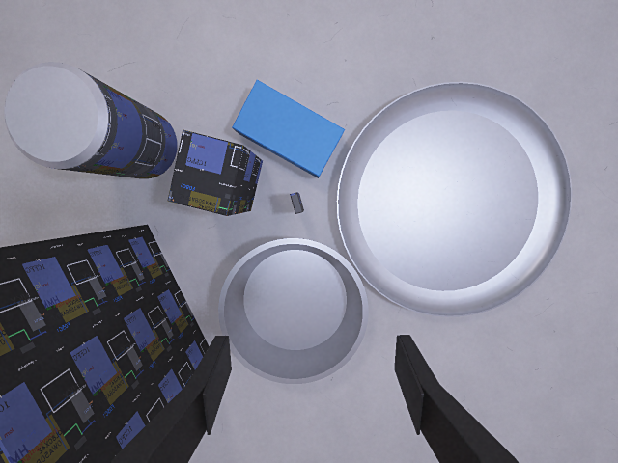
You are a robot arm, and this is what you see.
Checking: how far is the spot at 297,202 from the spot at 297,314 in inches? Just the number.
5

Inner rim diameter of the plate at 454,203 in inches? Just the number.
9

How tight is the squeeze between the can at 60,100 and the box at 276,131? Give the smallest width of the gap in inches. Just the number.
2

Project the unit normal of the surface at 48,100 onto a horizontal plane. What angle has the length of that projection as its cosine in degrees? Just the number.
90

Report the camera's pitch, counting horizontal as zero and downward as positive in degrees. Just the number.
85

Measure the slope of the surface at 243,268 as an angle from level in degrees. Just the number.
74

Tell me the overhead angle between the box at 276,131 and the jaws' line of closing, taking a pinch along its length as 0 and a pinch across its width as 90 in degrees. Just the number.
29

